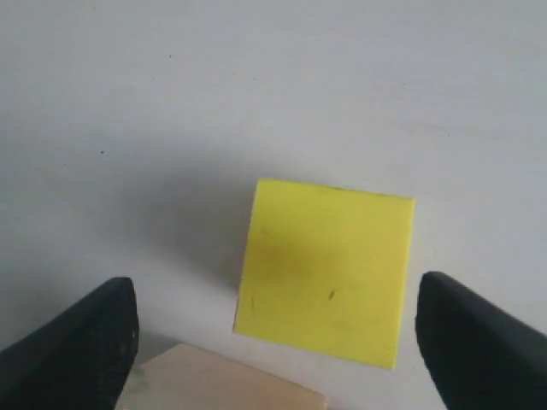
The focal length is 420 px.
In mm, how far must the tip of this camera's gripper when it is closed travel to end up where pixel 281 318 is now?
39

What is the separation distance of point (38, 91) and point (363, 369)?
0.826 feet

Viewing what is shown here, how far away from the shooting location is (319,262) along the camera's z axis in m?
0.156

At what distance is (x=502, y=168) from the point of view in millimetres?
201

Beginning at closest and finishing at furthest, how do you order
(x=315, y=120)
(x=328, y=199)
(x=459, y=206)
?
(x=328, y=199) < (x=459, y=206) < (x=315, y=120)

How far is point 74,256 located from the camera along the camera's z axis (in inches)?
9.78

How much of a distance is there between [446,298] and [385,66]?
150 mm

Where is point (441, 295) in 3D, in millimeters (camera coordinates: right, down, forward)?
(41, 26, 104)

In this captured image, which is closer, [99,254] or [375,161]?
[375,161]

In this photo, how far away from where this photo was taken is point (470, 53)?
0.211 meters

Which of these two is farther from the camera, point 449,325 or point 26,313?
point 26,313

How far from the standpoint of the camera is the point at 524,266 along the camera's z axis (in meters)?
0.194

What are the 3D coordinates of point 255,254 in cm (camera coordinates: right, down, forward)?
(-0.6, 2.5, 16.2)

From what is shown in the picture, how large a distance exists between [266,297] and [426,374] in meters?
0.095

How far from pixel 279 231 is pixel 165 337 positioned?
111mm

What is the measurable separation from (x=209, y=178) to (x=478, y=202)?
0.451 ft

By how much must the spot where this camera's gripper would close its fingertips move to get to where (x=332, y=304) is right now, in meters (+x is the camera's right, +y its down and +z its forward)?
(0.021, 0.008, 0.033)

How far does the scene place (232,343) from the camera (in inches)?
8.67

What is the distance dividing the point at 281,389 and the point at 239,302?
0.067m

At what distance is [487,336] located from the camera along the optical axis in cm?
8.5

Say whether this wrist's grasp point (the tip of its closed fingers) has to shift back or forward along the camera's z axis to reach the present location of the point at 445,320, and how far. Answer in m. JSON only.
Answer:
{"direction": "back", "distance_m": 0.018}

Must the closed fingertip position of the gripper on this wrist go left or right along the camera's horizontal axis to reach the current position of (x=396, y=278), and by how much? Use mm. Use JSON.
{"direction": "right", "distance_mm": 42}

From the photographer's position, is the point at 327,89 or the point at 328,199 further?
the point at 327,89

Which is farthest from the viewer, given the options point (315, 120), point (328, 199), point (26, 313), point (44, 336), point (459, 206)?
point (26, 313)

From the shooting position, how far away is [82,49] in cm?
26.6

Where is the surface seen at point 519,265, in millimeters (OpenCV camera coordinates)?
(113, 35, 194)

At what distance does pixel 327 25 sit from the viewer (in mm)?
231
